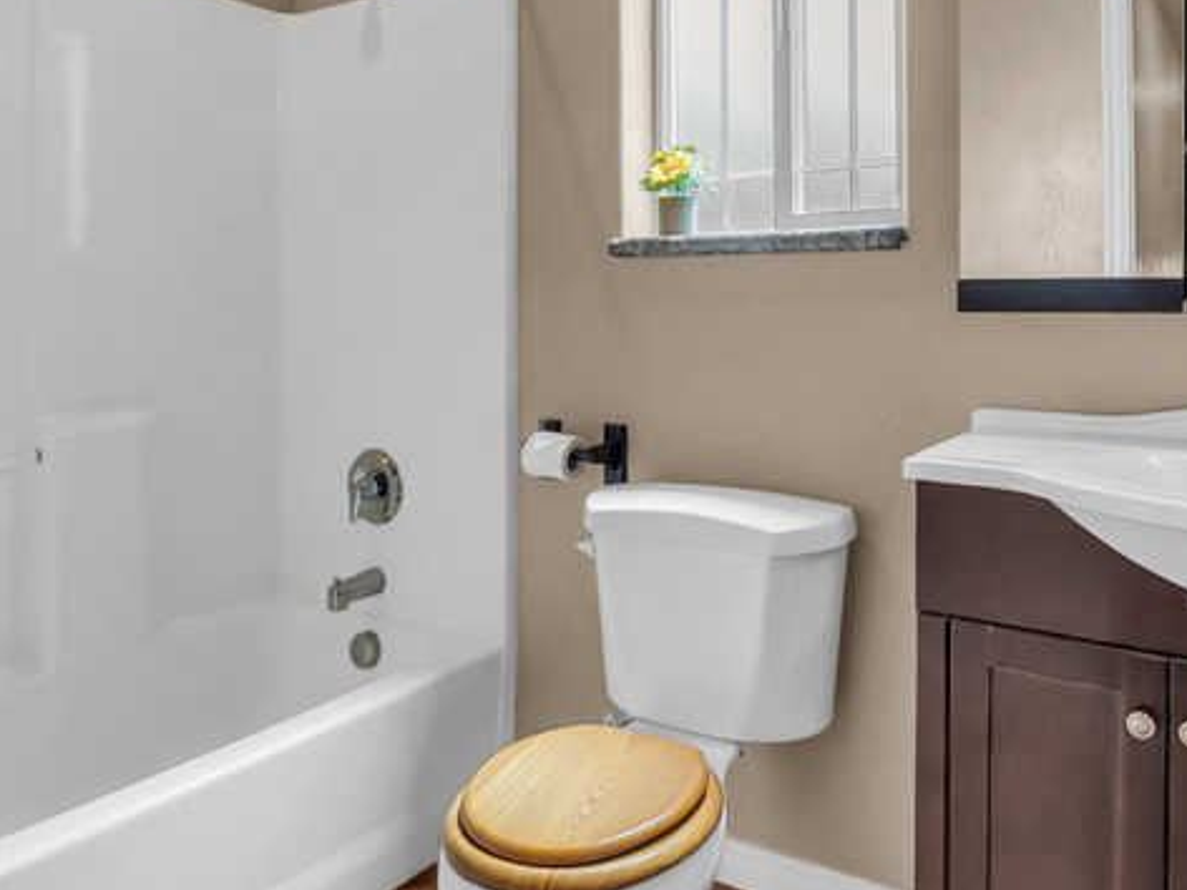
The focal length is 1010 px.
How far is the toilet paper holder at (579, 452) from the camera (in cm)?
197.4
